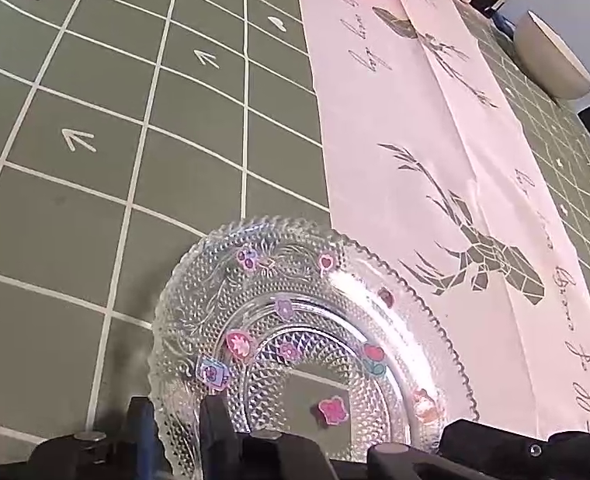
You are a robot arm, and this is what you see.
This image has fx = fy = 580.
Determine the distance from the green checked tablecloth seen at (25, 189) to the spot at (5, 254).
2.8 centimetres
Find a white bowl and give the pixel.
(553, 59)
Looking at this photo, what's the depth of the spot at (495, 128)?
52.6 centimetres
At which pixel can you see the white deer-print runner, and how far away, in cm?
(437, 160), 39.2 centimetres
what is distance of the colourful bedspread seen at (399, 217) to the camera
I can't tell, because I don't see any colourful bedspread.
